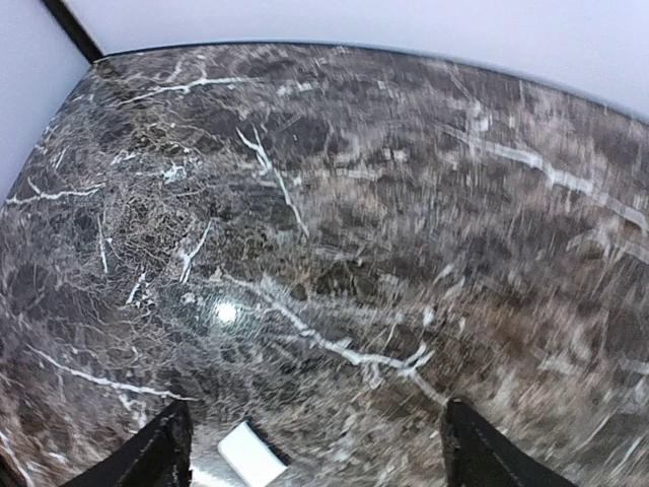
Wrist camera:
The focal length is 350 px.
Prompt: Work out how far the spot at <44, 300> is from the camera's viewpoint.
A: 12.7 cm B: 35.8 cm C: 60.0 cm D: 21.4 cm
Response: B

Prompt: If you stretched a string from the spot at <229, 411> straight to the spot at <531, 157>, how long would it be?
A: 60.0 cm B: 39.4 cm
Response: B

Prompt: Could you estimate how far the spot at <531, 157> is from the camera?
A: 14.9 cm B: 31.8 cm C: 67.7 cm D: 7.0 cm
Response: B

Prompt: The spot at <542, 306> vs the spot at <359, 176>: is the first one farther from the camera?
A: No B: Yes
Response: A

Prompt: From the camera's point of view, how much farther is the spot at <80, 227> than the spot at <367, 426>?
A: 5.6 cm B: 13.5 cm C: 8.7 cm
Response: B

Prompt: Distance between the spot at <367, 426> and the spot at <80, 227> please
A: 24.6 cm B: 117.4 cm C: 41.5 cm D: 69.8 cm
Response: C

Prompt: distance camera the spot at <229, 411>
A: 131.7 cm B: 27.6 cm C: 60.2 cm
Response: B

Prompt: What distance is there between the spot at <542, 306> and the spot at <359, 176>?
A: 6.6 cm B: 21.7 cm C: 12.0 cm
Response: B

